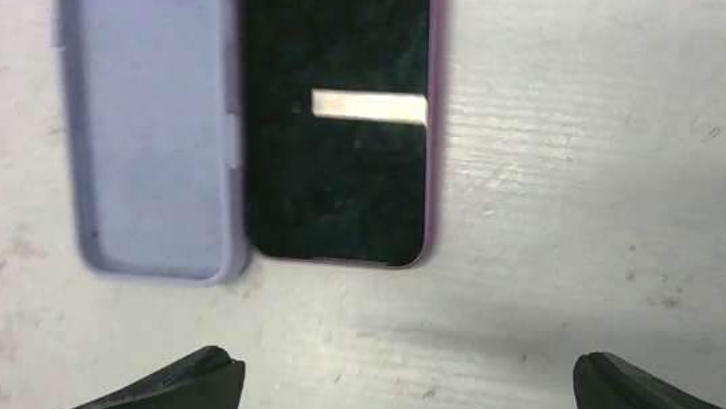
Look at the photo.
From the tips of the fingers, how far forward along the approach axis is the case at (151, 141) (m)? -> Around 0.106 meters forward.
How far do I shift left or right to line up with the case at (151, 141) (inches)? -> 3.9 inches to the left, approximately.
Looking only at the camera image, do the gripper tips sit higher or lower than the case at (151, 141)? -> The gripper tips are lower in the camera image.
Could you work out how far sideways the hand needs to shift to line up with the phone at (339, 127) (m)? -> Best guess: 0.023 meters to the left.
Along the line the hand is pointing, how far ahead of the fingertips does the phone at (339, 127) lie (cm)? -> About 8.8 centimeters along the axis.
